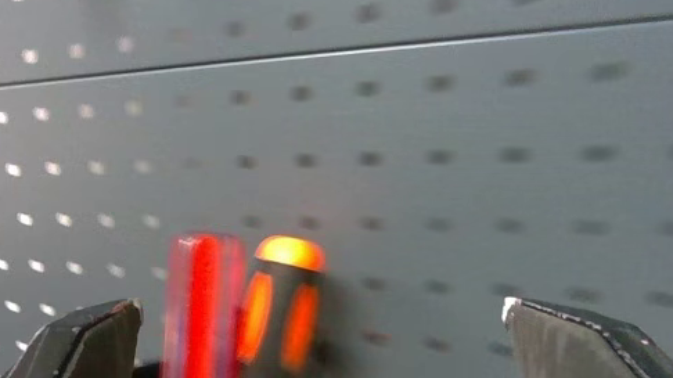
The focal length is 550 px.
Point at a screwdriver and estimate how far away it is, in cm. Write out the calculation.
Pixel: (279, 312)
Opposite edges: (237, 353), (305, 362)
Span in the image = √((305 − 237)² + (362 − 353)²) = 69 px
Physical span ≈ 2.4 cm
Depth = focal length × physical span ÷ span in the image = 550 × 2.4 ÷ 69 = 19.1 cm
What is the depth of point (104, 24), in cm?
22.0
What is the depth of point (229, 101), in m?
0.210
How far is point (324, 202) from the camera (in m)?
0.209
